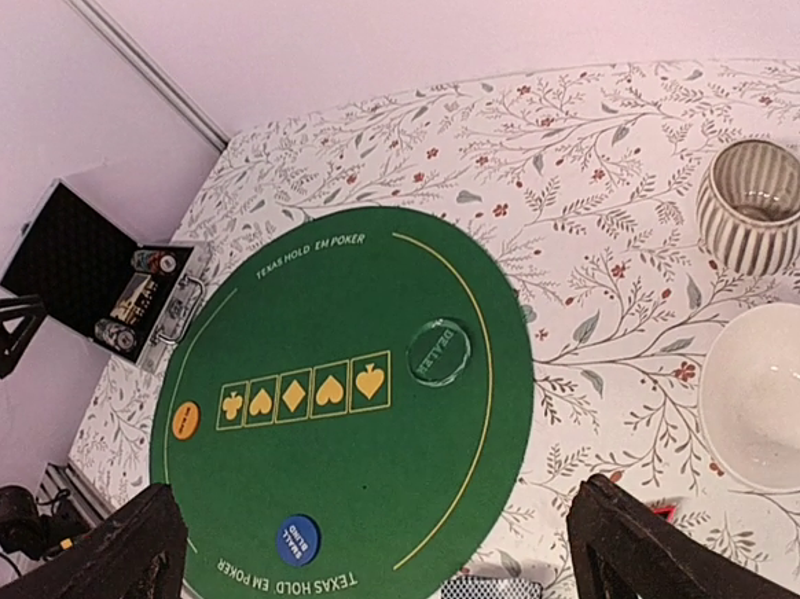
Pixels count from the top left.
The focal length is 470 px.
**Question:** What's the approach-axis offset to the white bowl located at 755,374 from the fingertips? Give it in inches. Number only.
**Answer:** 5.1

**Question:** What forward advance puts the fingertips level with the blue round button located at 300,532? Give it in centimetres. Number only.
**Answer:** 17.8

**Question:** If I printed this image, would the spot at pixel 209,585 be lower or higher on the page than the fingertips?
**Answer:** lower

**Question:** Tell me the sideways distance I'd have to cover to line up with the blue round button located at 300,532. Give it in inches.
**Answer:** left by 2.5

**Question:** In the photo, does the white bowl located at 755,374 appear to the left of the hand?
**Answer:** no

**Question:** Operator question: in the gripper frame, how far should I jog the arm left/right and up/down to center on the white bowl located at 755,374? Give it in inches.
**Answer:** right by 10.6, down by 3.2

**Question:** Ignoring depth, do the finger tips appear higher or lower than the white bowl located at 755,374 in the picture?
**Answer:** lower

